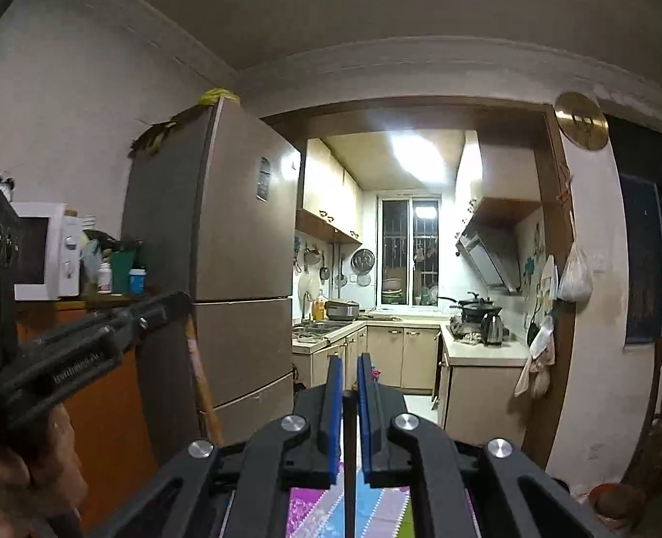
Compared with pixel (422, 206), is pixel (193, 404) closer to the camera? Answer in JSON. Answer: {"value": true}
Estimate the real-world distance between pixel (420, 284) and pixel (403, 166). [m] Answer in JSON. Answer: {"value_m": 1.43}
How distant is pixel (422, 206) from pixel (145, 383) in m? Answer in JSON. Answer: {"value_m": 3.38}
